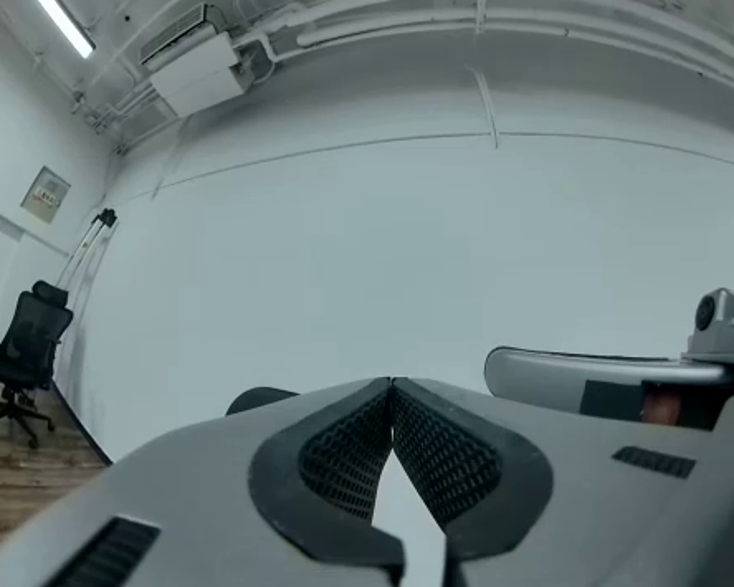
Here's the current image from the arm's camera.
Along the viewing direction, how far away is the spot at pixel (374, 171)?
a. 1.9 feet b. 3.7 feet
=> b.
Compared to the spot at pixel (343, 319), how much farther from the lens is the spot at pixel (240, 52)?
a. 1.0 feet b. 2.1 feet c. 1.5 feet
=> a.
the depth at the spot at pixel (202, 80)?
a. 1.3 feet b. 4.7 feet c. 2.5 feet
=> b.
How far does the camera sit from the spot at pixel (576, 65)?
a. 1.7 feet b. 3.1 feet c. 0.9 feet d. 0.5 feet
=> b.
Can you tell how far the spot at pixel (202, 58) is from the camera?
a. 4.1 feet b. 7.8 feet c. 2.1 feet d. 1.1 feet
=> a.
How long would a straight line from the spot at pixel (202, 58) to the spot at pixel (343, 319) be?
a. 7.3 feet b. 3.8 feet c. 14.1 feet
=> a.
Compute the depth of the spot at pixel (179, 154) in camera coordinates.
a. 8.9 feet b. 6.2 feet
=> b.
